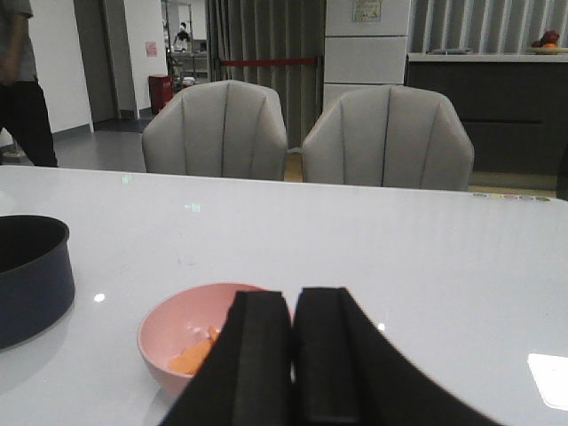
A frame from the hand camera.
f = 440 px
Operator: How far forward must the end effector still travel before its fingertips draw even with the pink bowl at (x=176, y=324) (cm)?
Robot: 26.3 centimetres
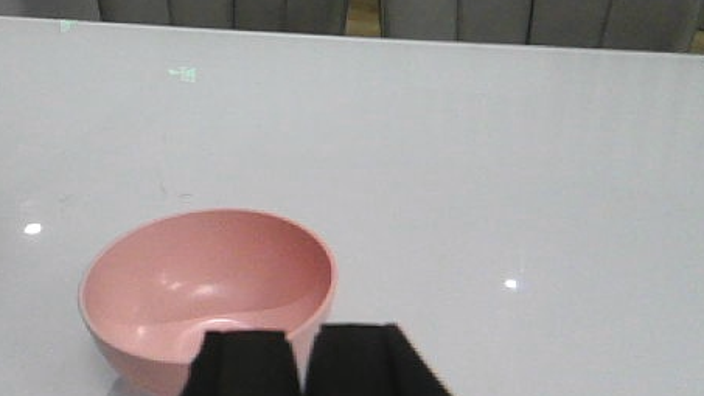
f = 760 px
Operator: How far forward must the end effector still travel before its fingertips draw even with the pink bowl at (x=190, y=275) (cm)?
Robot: 30.6 centimetres
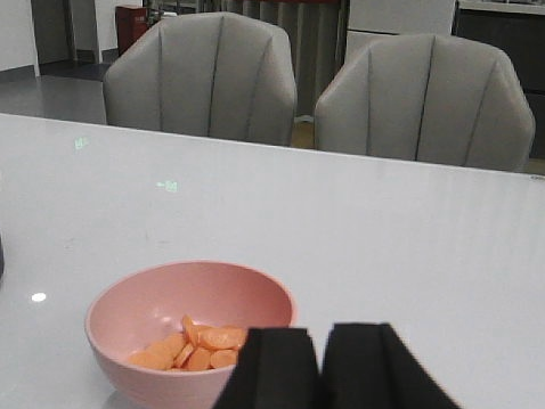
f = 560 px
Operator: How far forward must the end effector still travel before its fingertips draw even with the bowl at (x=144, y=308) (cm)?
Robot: 26.9 centimetres
